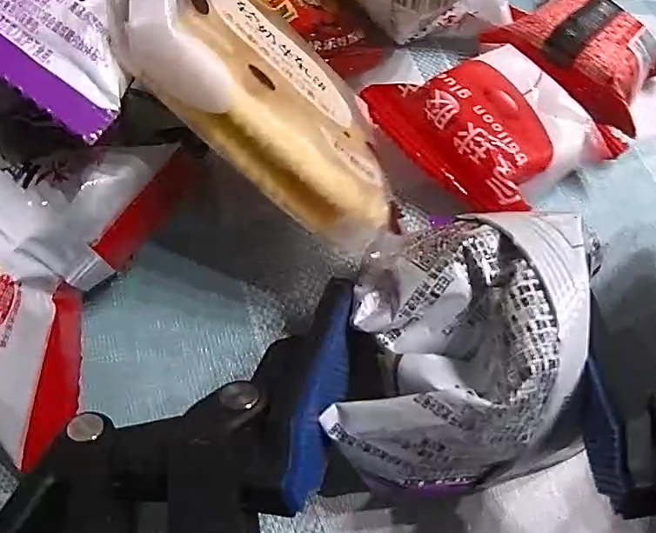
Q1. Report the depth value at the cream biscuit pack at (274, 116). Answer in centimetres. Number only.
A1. 10.2

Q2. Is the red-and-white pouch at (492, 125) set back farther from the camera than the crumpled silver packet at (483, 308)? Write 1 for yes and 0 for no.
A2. 1

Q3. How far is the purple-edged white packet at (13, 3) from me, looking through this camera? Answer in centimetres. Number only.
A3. 8.0

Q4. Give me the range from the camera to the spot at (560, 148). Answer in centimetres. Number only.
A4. 14.0

